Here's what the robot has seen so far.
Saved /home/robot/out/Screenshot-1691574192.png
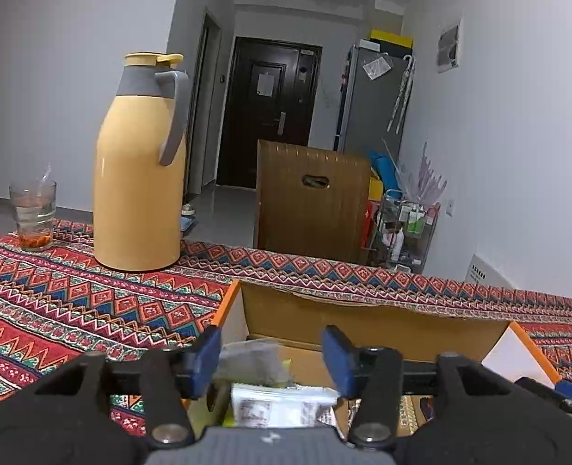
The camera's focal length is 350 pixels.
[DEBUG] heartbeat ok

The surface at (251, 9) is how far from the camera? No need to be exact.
13 feet

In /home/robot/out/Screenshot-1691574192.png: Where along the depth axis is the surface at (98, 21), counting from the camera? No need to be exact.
7 feet

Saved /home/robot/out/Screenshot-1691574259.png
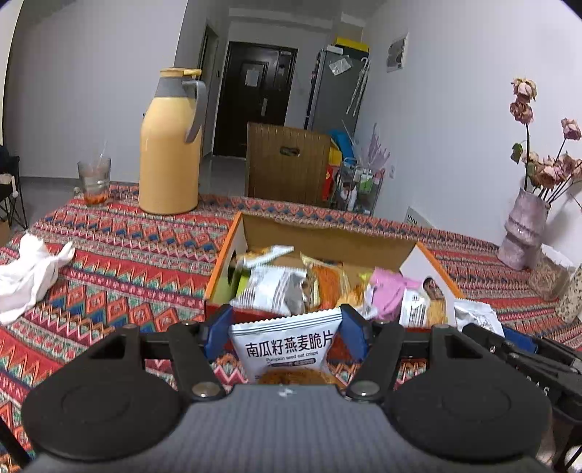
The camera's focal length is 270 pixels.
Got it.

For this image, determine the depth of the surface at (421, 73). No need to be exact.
5 feet

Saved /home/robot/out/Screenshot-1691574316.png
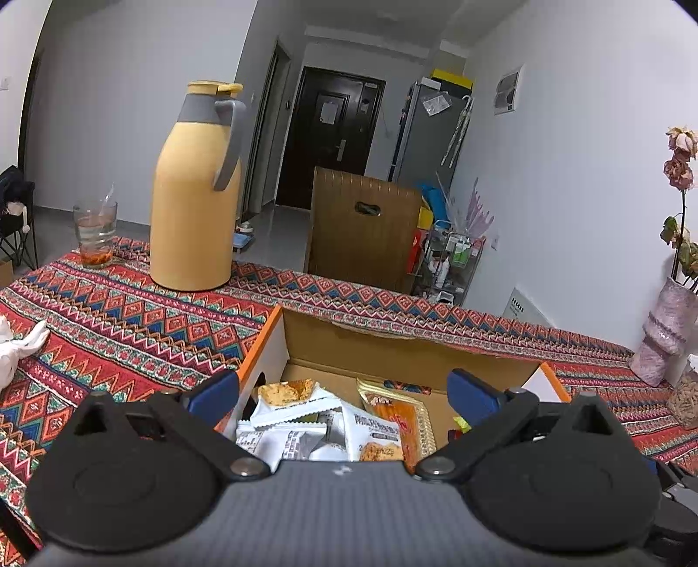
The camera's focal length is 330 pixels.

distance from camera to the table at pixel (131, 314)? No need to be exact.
1 foot

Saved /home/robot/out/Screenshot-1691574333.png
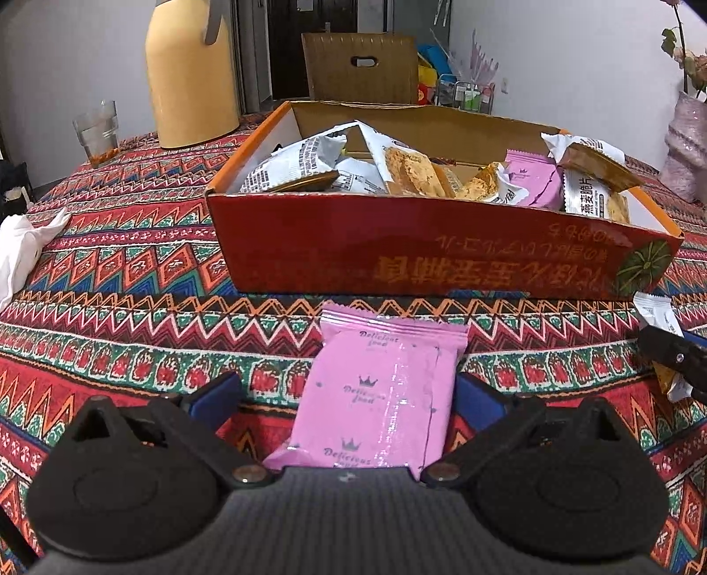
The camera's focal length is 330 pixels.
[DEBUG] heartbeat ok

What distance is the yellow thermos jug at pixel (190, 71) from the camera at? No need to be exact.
1 foot

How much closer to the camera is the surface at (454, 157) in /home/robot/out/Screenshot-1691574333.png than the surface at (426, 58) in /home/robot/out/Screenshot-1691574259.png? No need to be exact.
3 feet

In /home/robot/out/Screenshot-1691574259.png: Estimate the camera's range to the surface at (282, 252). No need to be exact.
1 foot

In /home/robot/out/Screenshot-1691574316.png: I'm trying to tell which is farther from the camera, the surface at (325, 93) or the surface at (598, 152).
the surface at (325, 93)

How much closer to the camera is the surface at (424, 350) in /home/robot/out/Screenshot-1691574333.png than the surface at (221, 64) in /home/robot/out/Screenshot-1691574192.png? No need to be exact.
12 feet

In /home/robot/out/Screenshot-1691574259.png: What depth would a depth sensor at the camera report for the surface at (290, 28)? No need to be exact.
12 feet

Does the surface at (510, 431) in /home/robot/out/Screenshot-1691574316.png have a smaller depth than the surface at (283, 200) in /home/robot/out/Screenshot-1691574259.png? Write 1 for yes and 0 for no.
1

